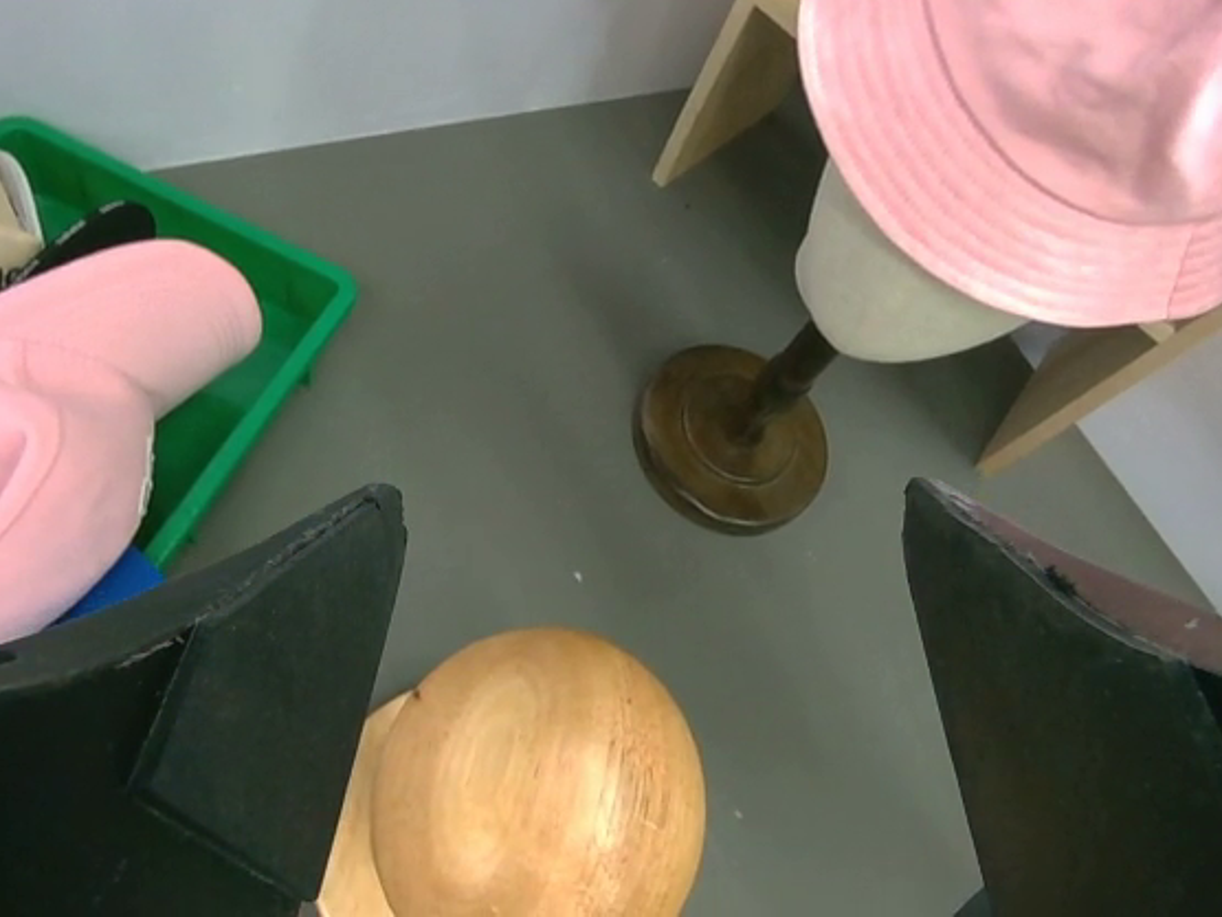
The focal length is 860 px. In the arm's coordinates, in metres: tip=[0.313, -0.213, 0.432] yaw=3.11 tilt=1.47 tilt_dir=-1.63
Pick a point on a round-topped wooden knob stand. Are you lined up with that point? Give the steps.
Round-topped wooden knob stand: at (535, 775)
Where the gripper would land if lowered straight down: (482, 728)
Gap right in the picture ≈ 0.018 m
Gap up in the picture ≈ -0.014 m
Picture right, in the arm's axes = (cos(yaw), sin(yaw)) = (cos(3.11), sin(3.11)) = (-1.000, 0.032)
Picture up, in the arm's axes = (-sin(yaw), cos(yaw)) = (-0.032, -1.000)
Move = gap right × picture right + gap up × picture up = 0.018 × (-1.000, 0.032) + (-0.014) × (-0.032, -1.000) = (-0.018, 0.015) m
Goal = tip + move = (0.313, -0.213) + (-0.018, 0.015) = (0.295, -0.198) m
Length of the move = √((-0.018)² + 0.015²) = 0.023 m
Lined up (within 0.02 m)? 0.023 ≥ 0.02, so no
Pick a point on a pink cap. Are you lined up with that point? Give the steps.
Pink cap: at (51, 414)
Where the gripper would land if lowered straight down: (482, 728)
Gap right in the picture ≈ -0.189 m
Gap up in the picture ≈ 0.122 m
Picture right, in the arm's axes = (cos(yaw), sin(yaw)) = (cos(3.11), sin(3.11)) = (-1.000, 0.032)
Picture up, in the arm's axes = (-sin(yaw), cos(yaw)) = (-0.032, -1.000)
Move = gap right × picture right + gap up × picture up = -0.189 × (-1.000, 0.032) + 0.122 × (-0.032, -1.000) = (0.185, -0.128) m
Goal = tip + move = (0.313, -0.213) + (0.185, -0.128) = (0.498, -0.341) m
Length of the move = √(0.185² + (-0.128)²) = 0.225 m
Lined up (within 0.02 m)? 0.225 ≥ 0.02, so no
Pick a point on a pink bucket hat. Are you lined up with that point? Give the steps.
Pink bucket hat: at (1071, 82)
Where the gripper would land if lowered straight down: (482, 728)
Gap right in the picture ≈ 0.151 m
Gap up in the picture ≈ 0.184 m
Picture right, in the arm's axes = (cos(yaw), sin(yaw)) = (cos(3.11), sin(3.11)) = (-1.000, 0.032)
Picture up, in the arm's axes = (-sin(yaw), cos(yaw)) = (-0.032, -1.000)
Move = gap right × picture right + gap up × picture up = 0.151 × (-1.000, 0.032) + 0.184 × (-0.032, -1.000) = (-0.157, -0.179) m
Goal = tip + move = (0.313, -0.213) + (-0.157, -0.179) = (0.156, -0.392) m
Length of the move = √((-0.157)² + (-0.179)²) = 0.238 m
Lined up (within 0.02 m)? 0.238 ≥ 0.02, so no
